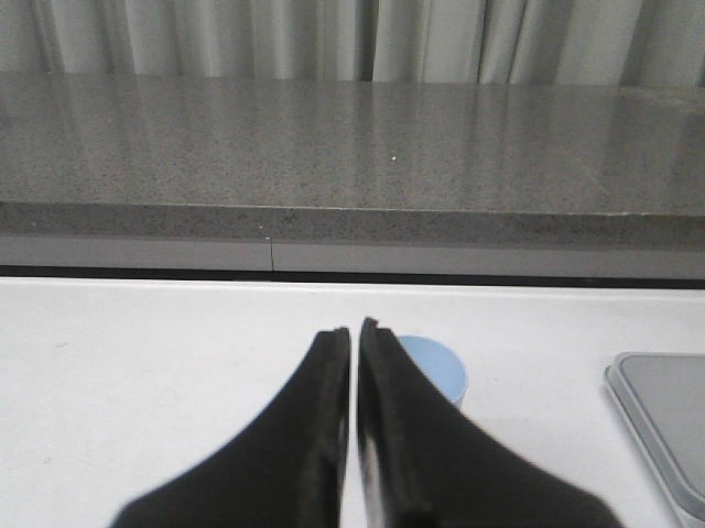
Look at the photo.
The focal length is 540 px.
(1) Give me the depth of the spot at (331, 70). Answer in a sentence.
Solution: The estimated depth of the spot at (331, 70) from the camera is 1150 millimeters.
(2) Camera-to-spot at (595, 22) range? Answer in a sentence.
Solution: The camera's distance to the spot at (595, 22) comes out to 1107 millimeters.
(3) Is the spot at (207, 304) further back in the scene than the spot at (641, 163)? Write 1 for yes and 0 for no.
Solution: 0
